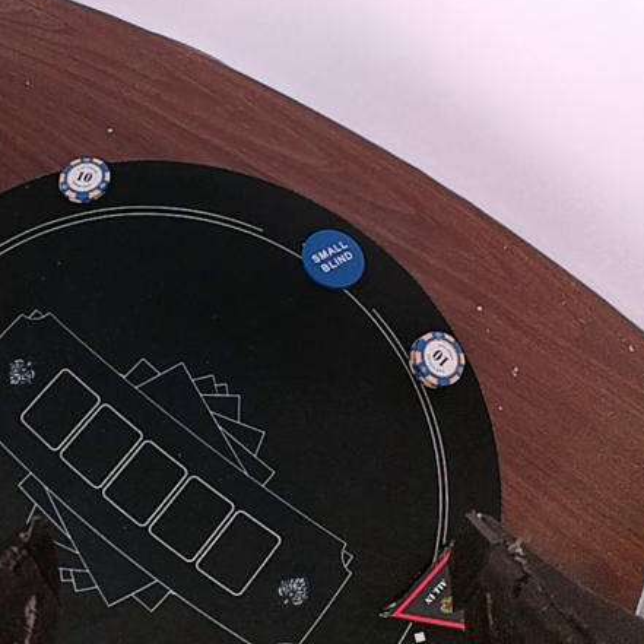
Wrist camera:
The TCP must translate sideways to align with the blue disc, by 5.9 cm to the right.
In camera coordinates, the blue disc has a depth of 36.5 cm.
